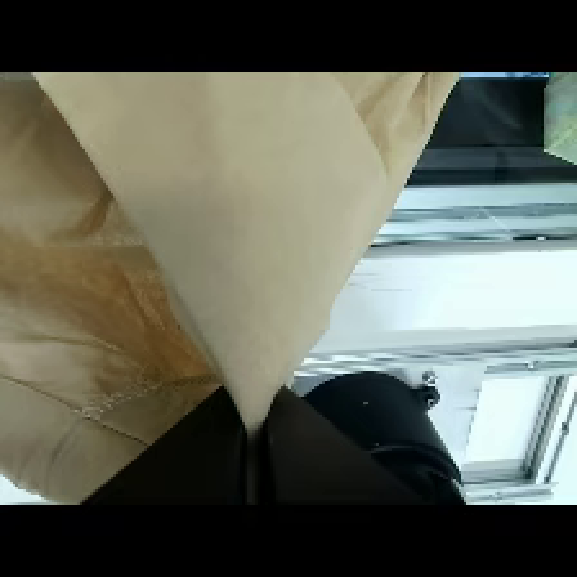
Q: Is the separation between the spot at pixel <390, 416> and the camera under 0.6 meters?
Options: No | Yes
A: Yes
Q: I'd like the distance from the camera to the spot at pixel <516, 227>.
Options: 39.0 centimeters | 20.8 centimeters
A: 39.0 centimeters
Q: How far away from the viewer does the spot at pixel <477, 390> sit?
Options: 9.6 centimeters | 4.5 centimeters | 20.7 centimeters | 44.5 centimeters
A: 44.5 centimeters
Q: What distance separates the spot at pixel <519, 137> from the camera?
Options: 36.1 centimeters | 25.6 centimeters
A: 36.1 centimeters
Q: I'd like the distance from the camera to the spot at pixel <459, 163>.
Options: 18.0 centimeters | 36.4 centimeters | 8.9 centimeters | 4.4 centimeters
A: 36.4 centimeters
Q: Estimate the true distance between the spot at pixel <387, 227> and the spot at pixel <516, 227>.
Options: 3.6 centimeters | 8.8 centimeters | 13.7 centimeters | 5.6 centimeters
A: 8.8 centimeters
